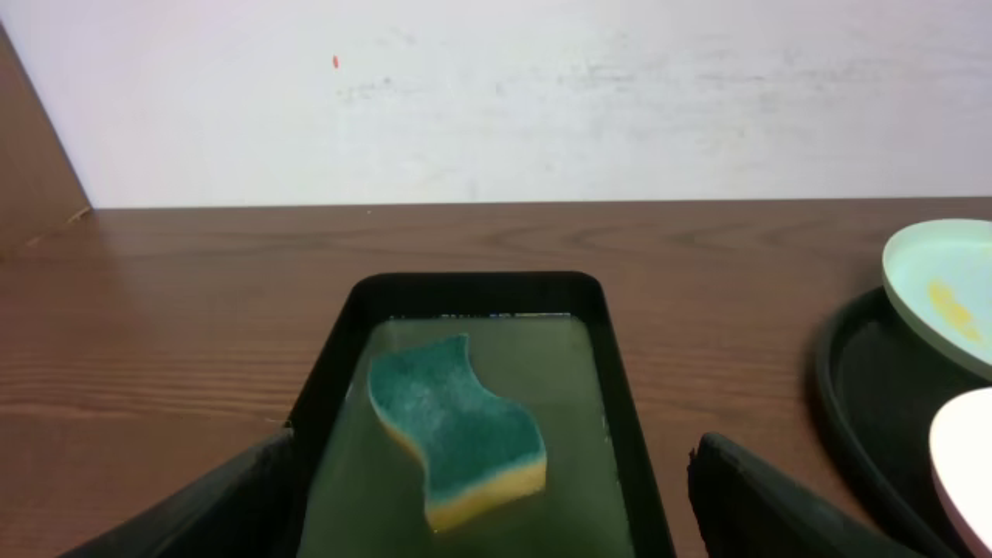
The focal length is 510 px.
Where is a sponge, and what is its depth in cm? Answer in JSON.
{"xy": [467, 431], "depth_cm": 27.0}
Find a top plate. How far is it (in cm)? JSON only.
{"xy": [938, 253], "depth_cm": 40.1}
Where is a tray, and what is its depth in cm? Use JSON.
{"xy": [884, 385], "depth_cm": 32.4}
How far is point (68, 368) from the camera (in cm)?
37.0
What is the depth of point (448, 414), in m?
0.28
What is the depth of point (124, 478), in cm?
28.4
